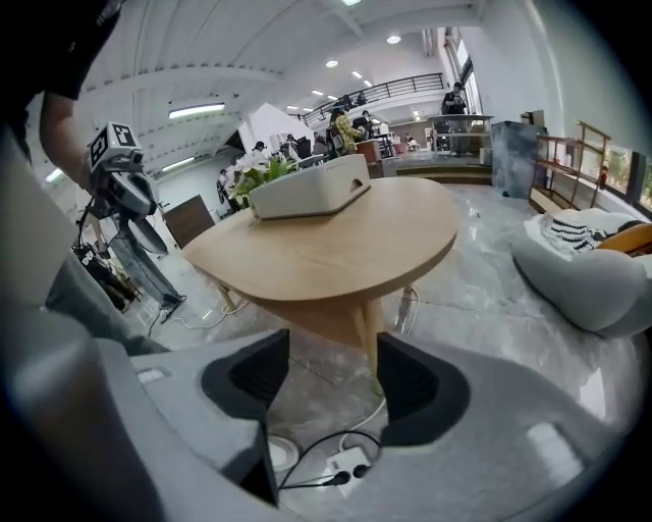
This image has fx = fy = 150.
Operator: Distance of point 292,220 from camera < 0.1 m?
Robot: No
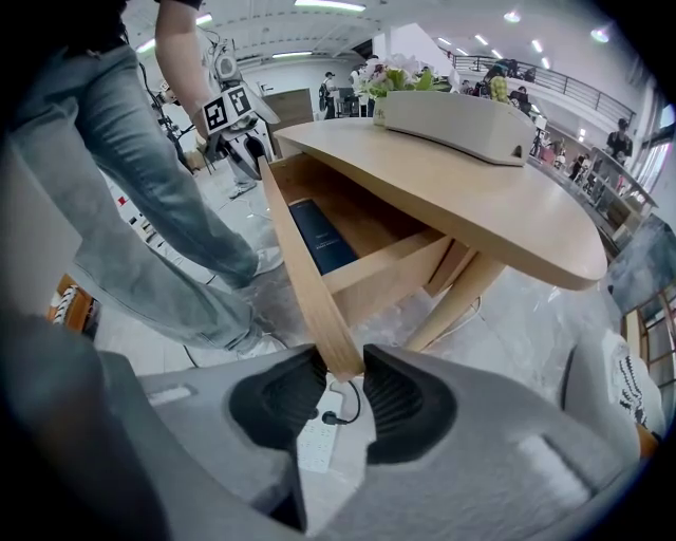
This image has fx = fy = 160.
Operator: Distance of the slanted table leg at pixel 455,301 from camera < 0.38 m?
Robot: Yes
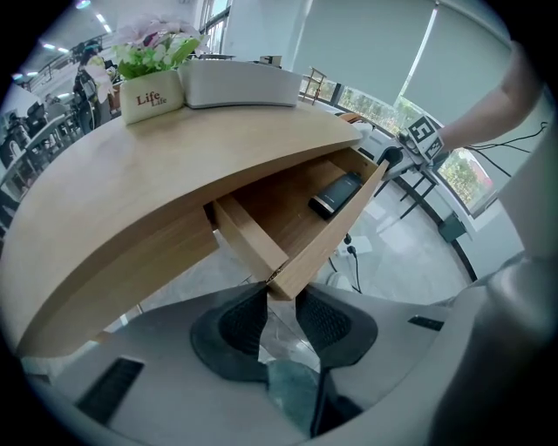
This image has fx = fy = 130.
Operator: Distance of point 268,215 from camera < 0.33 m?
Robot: Yes
